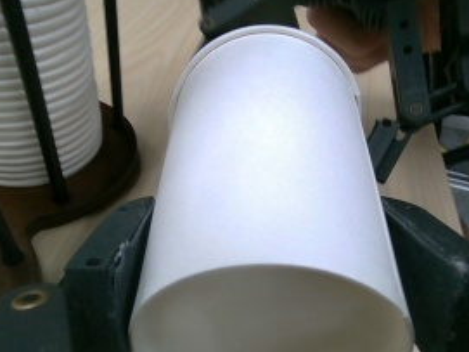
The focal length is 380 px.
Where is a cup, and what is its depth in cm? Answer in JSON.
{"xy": [269, 243], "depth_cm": 6.0}
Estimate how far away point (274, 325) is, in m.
0.07
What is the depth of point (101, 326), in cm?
6.9
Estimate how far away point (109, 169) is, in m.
0.21
